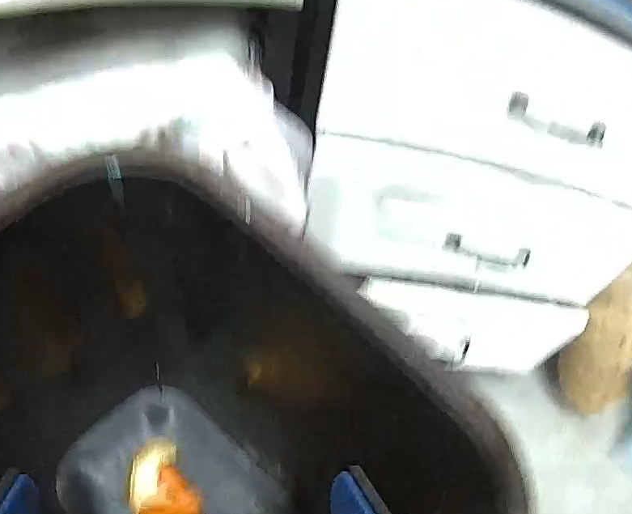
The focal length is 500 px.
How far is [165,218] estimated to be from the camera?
0.26 meters

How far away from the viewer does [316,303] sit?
226mm

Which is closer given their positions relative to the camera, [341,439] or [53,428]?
[341,439]

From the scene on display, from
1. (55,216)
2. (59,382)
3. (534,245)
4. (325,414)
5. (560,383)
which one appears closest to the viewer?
(55,216)

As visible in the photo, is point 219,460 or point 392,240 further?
point 392,240

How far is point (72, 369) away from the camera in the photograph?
0.33 metres

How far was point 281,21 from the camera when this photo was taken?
0.37m

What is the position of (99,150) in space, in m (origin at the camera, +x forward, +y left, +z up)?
(0.241, 0.109, 0.059)

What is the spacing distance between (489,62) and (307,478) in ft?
1.19

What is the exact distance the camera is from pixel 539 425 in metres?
0.77

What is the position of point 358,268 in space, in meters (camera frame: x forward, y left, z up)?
(0.571, -0.048, -0.012)

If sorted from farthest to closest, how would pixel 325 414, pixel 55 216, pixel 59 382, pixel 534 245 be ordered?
pixel 534 245
pixel 59 382
pixel 325 414
pixel 55 216

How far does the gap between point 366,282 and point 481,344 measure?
0.22m

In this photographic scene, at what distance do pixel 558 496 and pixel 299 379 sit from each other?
2.241ft

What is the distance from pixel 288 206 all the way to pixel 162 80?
0.16m

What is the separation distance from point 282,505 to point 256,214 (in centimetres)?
27.3

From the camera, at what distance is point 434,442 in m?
0.22

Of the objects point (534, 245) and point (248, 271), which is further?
point (534, 245)

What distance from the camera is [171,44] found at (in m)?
0.40

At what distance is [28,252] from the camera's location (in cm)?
23.6

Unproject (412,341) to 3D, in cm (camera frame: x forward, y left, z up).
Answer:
(20.9, -4.2, -3.4)

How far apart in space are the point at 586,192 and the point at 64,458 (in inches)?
23.40

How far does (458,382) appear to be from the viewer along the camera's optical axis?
202mm
